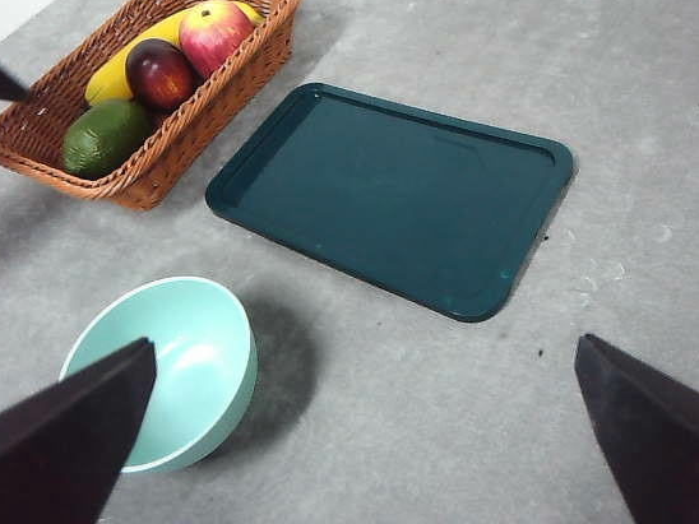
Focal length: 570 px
[request] Placing a thin print of this photo face down on a lightbox and looking down through the paper, which side would the avocado appear on: right or left?
[reply] right
[request] If someone said the camera shows the avocado on the gripper's right, would you agree or disagree?
[reply] disagree
